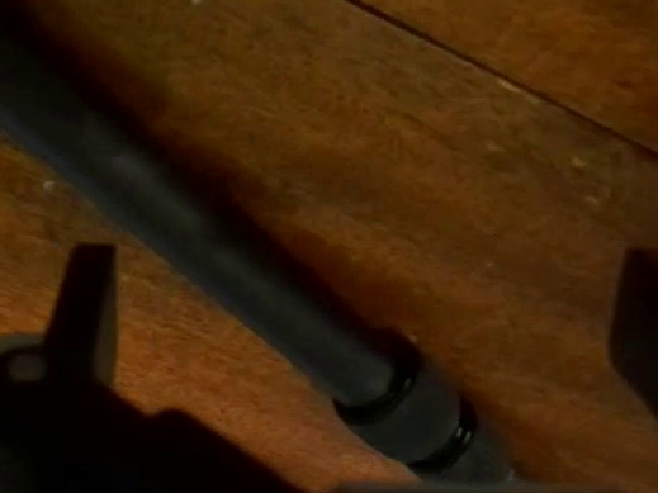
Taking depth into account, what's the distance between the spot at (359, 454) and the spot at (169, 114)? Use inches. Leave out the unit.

6.1

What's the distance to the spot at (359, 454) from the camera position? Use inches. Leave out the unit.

13.6

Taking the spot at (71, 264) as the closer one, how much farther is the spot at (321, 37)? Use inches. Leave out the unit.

4.1

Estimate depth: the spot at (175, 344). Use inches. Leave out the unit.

11.8

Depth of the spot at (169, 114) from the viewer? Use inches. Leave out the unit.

9.9

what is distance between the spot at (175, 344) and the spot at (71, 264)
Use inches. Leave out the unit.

6.3

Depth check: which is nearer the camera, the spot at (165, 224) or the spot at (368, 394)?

spot at (165, 224)

